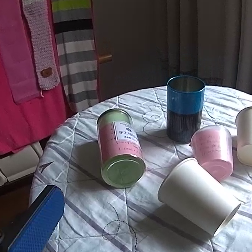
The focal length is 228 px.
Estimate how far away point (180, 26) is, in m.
1.216
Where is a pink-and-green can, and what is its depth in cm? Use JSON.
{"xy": [120, 151], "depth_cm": 30.8}
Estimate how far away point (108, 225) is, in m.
0.274
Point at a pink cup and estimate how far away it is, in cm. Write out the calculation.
Location: (214, 151)
Opposite edges: (193, 156), (232, 152)
Size in the image = √((232 − 193)² + (156 − 152)²) = 39 px
Physical size ≈ 5.9 cm
Depth = focal length × physical size / size in the image = 228 × 5.9 / 39 = 34.5 cm
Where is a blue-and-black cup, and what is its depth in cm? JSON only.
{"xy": [184, 108], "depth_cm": 37.7}
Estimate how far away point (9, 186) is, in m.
1.134
